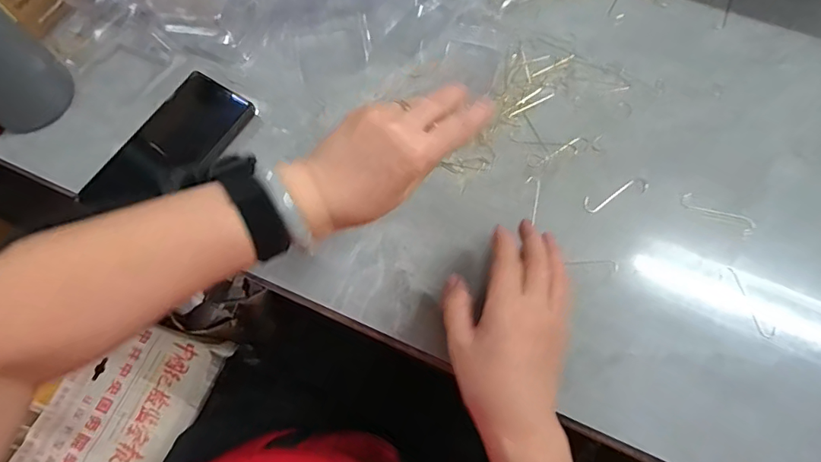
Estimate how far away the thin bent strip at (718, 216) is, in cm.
42.2
